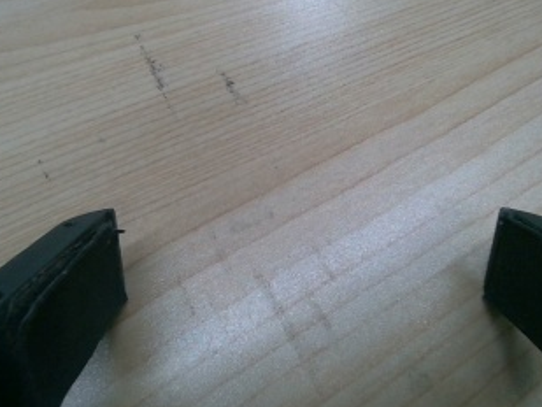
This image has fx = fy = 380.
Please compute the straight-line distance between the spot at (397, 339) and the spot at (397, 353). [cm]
0.3cm
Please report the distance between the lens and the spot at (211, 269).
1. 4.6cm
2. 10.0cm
2
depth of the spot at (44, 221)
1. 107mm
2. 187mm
1
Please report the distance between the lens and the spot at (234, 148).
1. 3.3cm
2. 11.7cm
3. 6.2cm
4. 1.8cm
2
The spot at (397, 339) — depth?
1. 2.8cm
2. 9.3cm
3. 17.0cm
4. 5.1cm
2
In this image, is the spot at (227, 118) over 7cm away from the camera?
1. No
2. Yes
2
